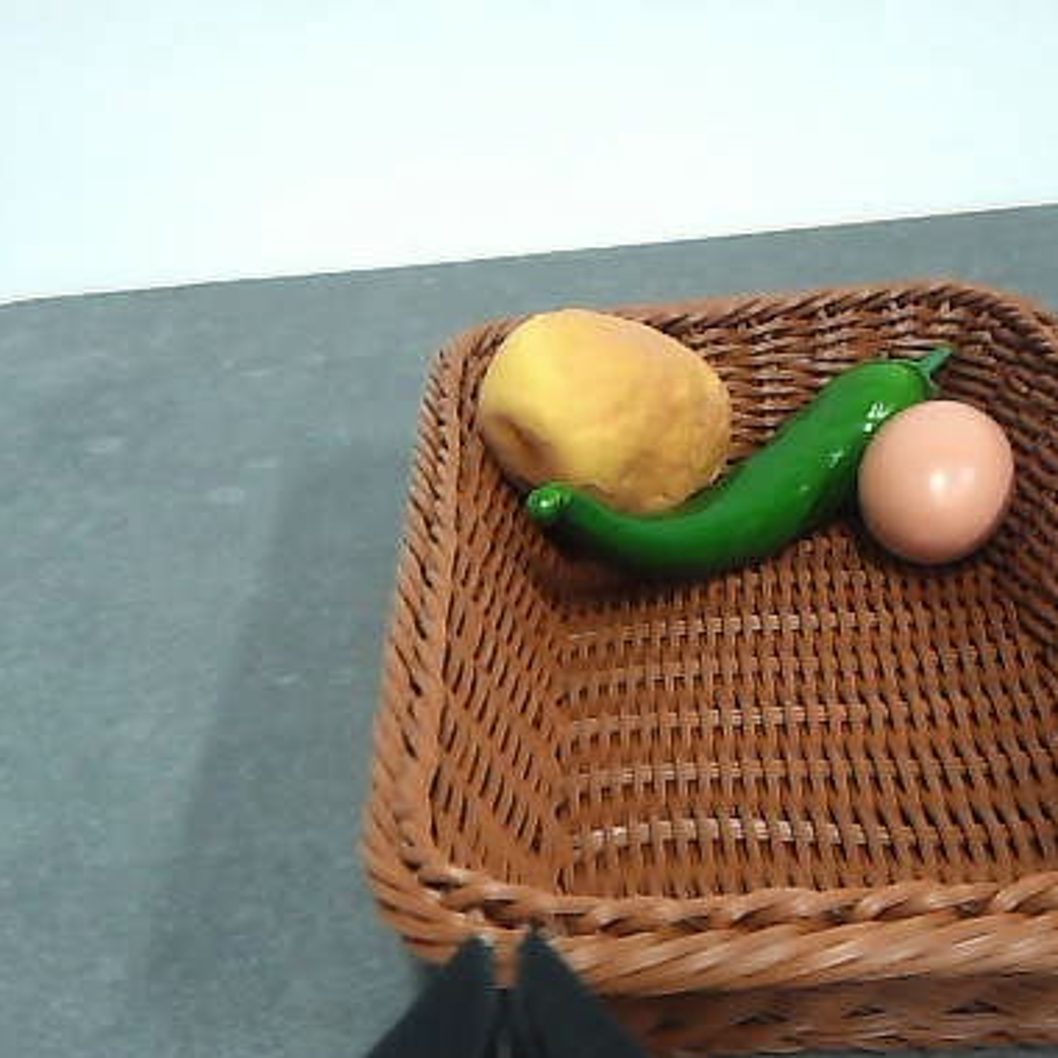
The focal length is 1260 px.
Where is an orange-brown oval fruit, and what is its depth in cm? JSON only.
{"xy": [608, 405], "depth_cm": 34.6}
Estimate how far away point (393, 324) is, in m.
0.630
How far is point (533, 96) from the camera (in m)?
0.654
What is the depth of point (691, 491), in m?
0.376
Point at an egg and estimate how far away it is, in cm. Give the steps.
Location: (939, 483)
Edge pixels: (936, 402), (936, 563)
Apparent span = 563 − 402 = 161 px
True span ≈ 4.8 cm
Distance from the camera = focal length × true span / apparent span = 1260 × 4.8 / 161 = 37.6 cm
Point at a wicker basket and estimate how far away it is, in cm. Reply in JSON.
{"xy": [850, 931], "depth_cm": 19.6}
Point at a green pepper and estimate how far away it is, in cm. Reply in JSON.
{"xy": [750, 499], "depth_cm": 37.1}
